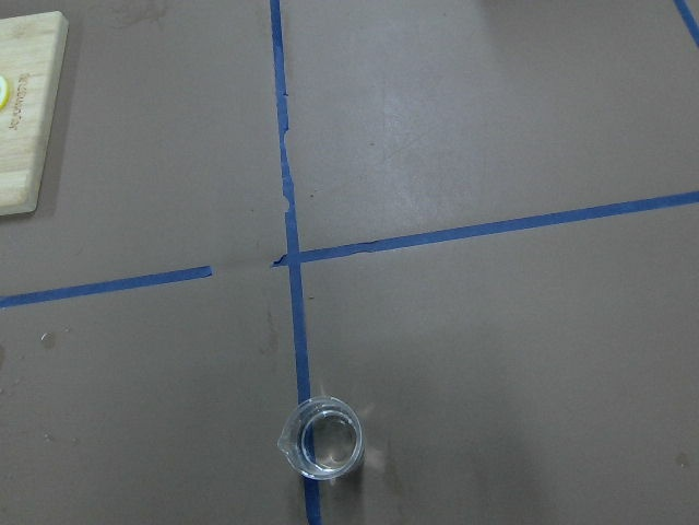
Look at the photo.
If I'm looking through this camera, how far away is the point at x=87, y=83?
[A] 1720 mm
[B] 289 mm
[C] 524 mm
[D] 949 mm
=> C
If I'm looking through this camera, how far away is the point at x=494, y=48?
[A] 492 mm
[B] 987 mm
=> A
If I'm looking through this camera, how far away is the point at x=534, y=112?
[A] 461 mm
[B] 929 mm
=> A
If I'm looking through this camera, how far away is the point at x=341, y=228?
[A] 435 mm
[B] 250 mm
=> A
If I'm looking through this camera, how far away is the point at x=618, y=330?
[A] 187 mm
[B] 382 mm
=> B
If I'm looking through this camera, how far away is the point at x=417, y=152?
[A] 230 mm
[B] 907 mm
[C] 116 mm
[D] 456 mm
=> D
